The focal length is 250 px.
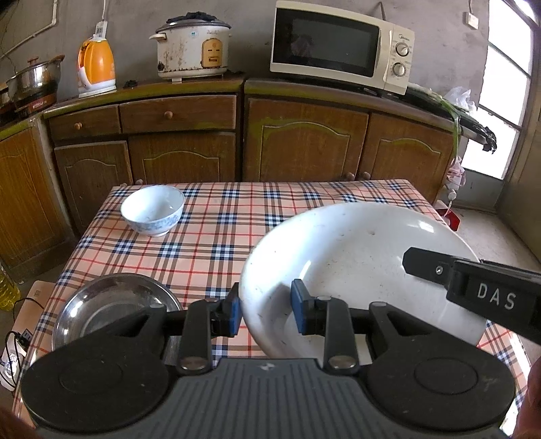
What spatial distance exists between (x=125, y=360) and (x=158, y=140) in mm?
791

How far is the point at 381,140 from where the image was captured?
0.72 meters

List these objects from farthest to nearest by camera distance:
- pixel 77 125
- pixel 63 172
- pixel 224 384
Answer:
pixel 63 172 > pixel 77 125 > pixel 224 384

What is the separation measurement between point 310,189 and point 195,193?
296 mm

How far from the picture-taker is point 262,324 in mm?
124

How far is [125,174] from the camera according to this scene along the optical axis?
2.506 ft

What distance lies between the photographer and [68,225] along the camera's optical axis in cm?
87.4

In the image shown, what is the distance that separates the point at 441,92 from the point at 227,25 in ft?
3.72

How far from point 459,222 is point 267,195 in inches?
44.08

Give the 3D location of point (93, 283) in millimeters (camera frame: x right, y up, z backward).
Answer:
(-279, -84, -324)

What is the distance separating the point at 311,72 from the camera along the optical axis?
2.160 ft

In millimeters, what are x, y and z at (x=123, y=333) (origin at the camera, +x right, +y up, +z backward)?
(-51, -36, -72)

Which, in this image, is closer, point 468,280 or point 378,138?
point 468,280

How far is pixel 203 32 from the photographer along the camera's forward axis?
0.62 meters

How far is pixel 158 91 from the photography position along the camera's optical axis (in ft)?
1.99

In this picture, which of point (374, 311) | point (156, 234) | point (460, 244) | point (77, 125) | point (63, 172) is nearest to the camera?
point (374, 311)

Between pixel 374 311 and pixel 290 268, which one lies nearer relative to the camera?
pixel 374 311

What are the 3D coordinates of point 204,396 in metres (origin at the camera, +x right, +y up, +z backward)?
(-0.015, -0.038, -0.047)

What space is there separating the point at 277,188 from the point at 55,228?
98.8 cm

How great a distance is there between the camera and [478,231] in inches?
53.90

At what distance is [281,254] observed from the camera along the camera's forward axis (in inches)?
6.73

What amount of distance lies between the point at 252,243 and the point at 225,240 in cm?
5.3

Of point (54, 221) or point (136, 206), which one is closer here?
point (136, 206)
